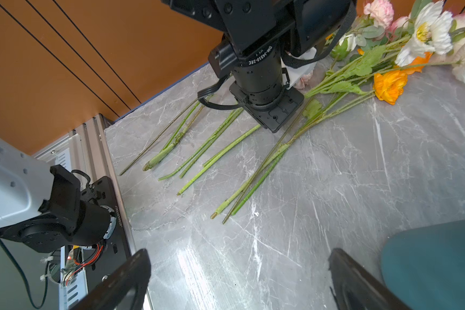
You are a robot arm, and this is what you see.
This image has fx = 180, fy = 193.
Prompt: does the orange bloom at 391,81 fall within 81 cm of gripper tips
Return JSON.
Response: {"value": true}

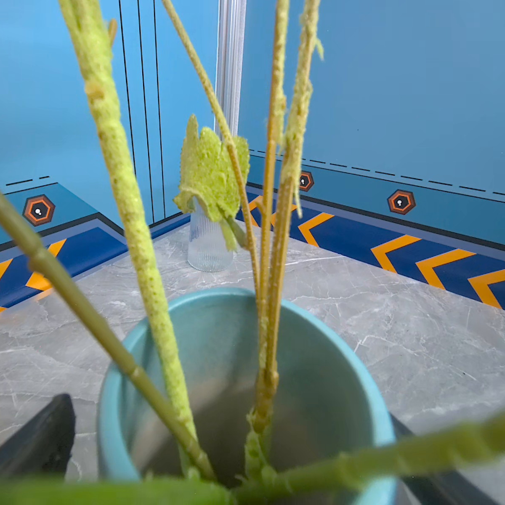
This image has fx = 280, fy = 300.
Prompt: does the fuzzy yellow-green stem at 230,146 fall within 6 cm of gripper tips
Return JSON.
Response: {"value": false}

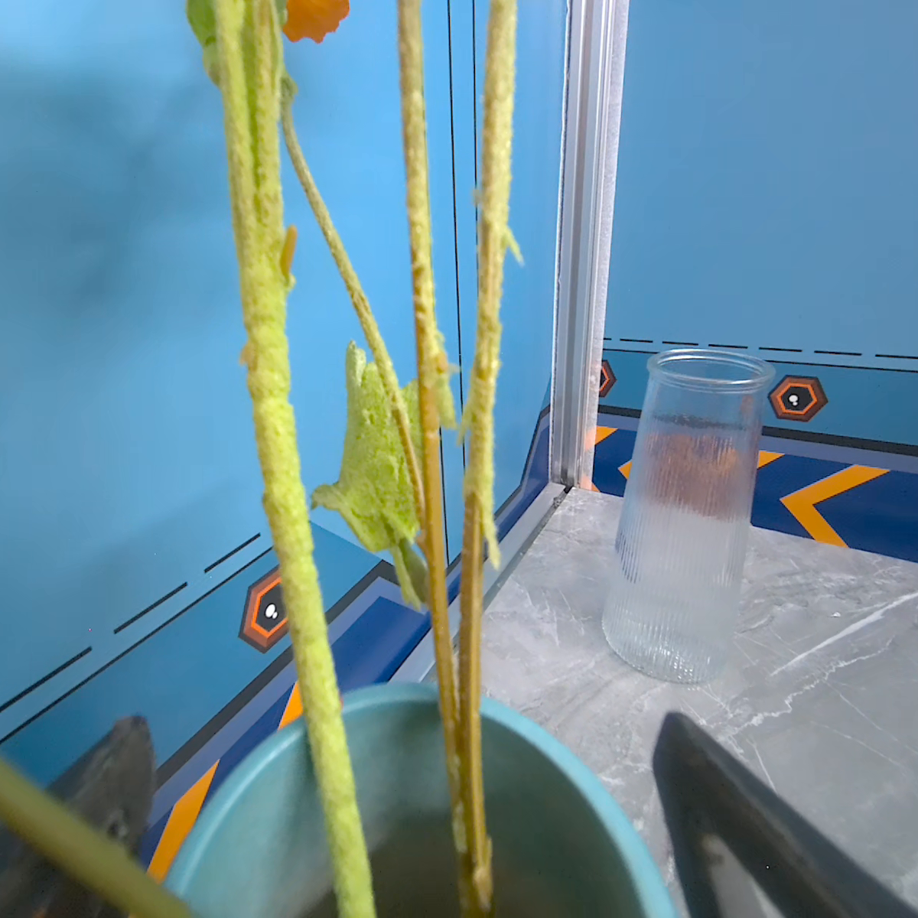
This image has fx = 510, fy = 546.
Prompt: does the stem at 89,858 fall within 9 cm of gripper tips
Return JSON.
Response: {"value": true}

